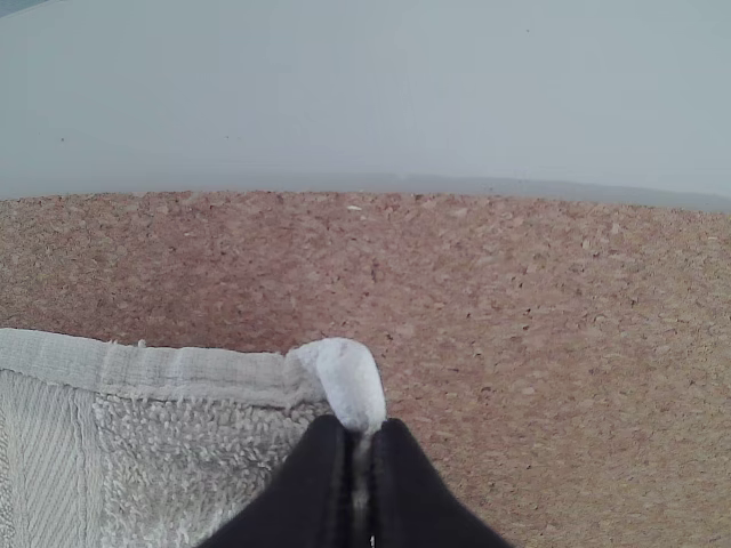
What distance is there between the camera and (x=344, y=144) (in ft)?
0.375

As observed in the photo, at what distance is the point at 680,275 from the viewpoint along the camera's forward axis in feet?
0.335

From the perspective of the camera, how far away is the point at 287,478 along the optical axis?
0.226 feet

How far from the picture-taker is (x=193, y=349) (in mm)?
109

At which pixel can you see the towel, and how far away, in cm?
(183, 377), 10.8 cm

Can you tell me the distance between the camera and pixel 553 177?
11.0 centimetres

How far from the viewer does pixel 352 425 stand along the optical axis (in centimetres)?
9.8

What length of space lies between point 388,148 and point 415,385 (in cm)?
4.3

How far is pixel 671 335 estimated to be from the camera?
4.00 inches

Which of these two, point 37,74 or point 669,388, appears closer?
point 669,388

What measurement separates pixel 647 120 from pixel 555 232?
0.103 ft

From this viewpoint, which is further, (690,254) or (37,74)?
(37,74)

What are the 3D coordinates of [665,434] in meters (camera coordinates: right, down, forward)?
(0.053, 0.027, 0.100)

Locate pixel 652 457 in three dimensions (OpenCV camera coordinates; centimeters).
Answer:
(5.1, 3.1, 10.0)

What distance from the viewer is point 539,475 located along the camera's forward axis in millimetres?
103

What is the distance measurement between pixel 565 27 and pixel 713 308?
0.062 m

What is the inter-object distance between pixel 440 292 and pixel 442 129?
0.031 m
